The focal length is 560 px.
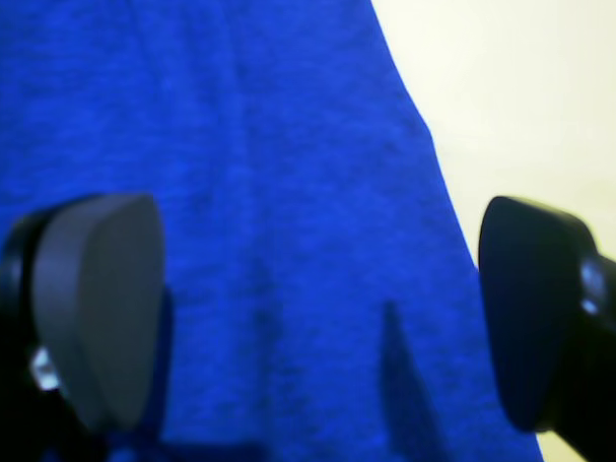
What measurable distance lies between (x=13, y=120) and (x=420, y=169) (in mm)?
124

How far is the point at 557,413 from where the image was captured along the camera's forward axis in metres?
0.080

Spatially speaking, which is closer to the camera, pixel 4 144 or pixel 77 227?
pixel 77 227

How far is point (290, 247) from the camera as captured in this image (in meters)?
0.175

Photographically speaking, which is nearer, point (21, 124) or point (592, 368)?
point (592, 368)

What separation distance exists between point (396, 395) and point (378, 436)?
0.014 meters

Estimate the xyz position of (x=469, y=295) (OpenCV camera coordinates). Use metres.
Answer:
(0.055, 0.022, 0.183)

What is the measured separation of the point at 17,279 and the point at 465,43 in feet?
0.580

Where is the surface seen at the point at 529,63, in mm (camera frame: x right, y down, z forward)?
(84, -63, 208)

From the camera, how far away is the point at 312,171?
7.17 inches

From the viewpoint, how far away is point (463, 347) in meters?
0.179

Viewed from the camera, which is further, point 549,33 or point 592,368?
point 549,33

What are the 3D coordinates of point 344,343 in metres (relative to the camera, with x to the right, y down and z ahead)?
(0.012, 0.035, 0.172)

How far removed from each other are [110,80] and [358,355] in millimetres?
112

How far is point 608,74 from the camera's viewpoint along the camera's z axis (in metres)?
0.214

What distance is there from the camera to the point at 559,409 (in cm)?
7.9

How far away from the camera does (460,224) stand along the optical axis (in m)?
0.188

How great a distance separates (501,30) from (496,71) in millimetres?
17

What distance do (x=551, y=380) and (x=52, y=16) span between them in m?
0.169

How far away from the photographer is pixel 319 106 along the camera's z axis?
18.7 cm

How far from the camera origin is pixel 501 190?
0.641 ft
